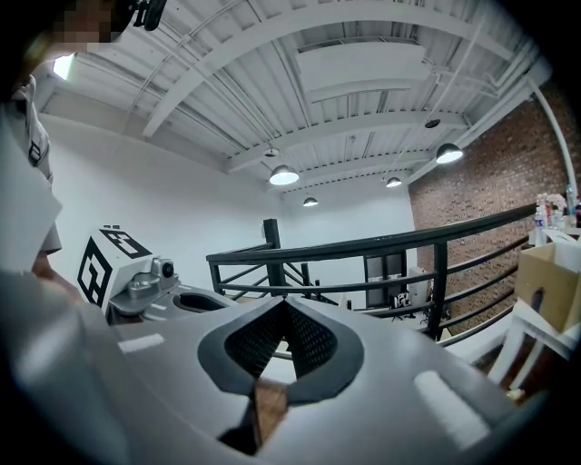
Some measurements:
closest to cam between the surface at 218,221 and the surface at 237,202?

The surface at 218,221.

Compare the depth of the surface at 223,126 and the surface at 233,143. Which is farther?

The surface at 233,143.

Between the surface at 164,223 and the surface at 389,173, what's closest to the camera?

The surface at 164,223.

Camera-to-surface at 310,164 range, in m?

3.84 m.

